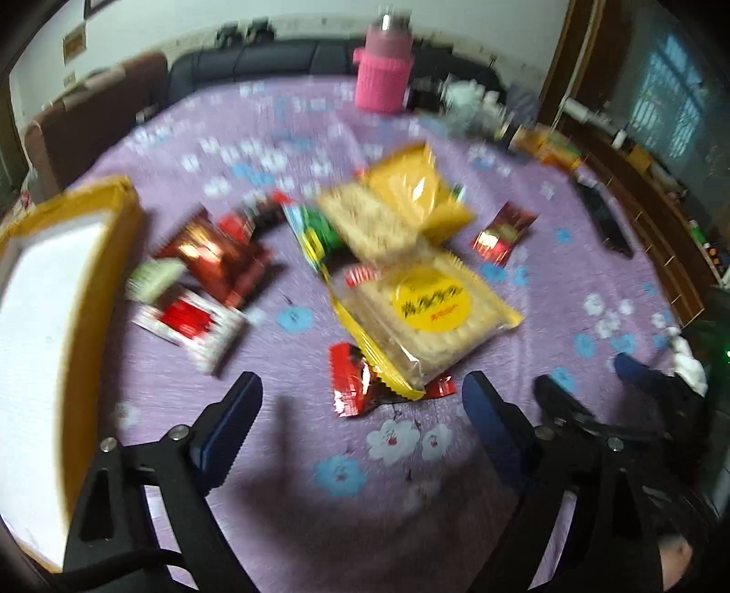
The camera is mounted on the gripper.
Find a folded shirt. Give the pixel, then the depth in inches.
There isn't a folded shirt in this view.

From this vantage point, how far off is the large yellow-edged cracker pack? Tell me briefly.
5.2in from the camera.

Give the pixel coordinates of a golden bag.
<420, 192>

Please tell me the depth of pixel <261, 517> as seen from the camera. Tell me briefly.
Approximately 3.7in.

Compared with pixel <471, 72>, is pixel <395, 156> closer to the camera?
yes

whats closer to the camera pixel <386, 542> or the pale biscuit pack at pixel <370, 224>
Tell me briefly.
Pixel <386, 542> sits closer.

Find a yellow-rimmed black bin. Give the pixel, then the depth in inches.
I can't find the yellow-rimmed black bin in this picture.

Is the separation between the green packet at pixel <315, 233> and the camera under 10in?
yes

